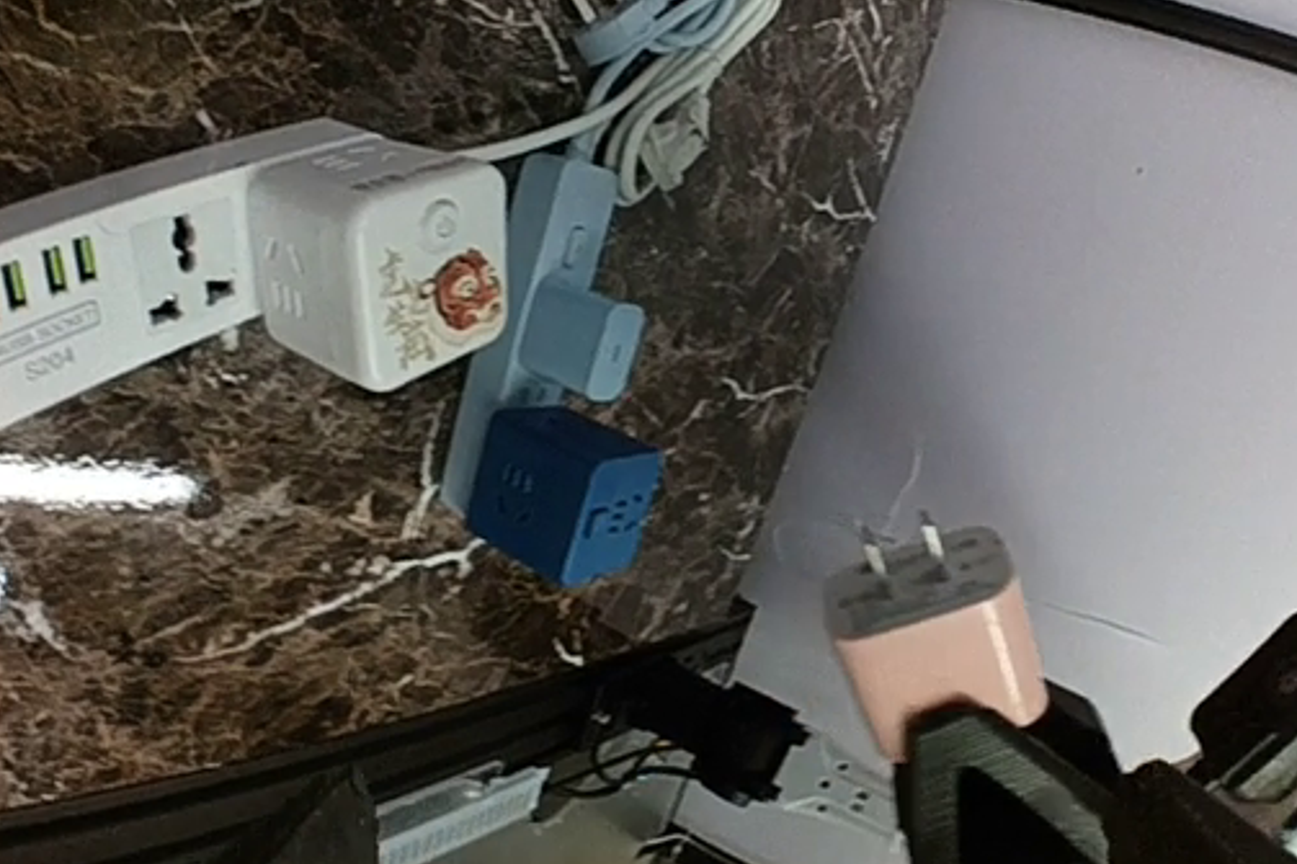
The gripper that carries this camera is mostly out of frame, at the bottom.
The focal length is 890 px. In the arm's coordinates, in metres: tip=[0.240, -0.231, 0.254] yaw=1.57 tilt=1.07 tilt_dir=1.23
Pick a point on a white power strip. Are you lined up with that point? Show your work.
White power strip: at (65, 290)
Going straight down, the gripper lands at: (20, 316)
Error right in the picture ≈ 0.015 m
Error up in the picture ≈ -0.001 m
Picture right, in the arm's axes = (cos(yaw), sin(yaw)) = (cos(1.57), sin(1.57)) = (0.001, 1.000)
Picture up, in the arm's axes = (-sin(yaw), cos(yaw)) = (-1.000, 0.001)
Move = error right × picture right + error up × picture up = 0.015 × (0.001, 1.000) + (-0.001) × (-1.000, 0.001) = (0.001, 0.015) m
Goal = tip + move = (0.240, -0.231) + (0.001, 0.015) = (0.241, -0.216) m
Distance to move = √(0.001² + 0.015²) = 0.015 m
Lined up (within 0.02 m)? 0.015 < 0.02, so yes
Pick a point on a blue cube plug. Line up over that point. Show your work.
Blue cube plug: at (563, 483)
Going straight down, the gripper lands at: (20, 316)
Error right in the picture ≈ 0.140 m
Error up in the picture ≈ -0.169 m
Picture right, in the arm's axes = (cos(yaw), sin(yaw)) = (cos(1.57), sin(1.57)) = (0.001, 1.000)
Picture up, in the arm's axes = (-sin(yaw), cos(yaw)) = (-1.000, 0.001)
Move = error right × picture right + error up × picture up = 0.140 × (0.001, 1.000) + (-0.169) × (-1.000, 0.001) = (0.169, 0.140) m
Goal = tip + move = (0.240, -0.231) + (0.169, 0.140) = (0.409, -0.091) m
Distance to move = √(0.169² + 0.140²) = 0.219 m
Lined up already (within 0.02 m)? 0.219 ≥ 0.02, so no
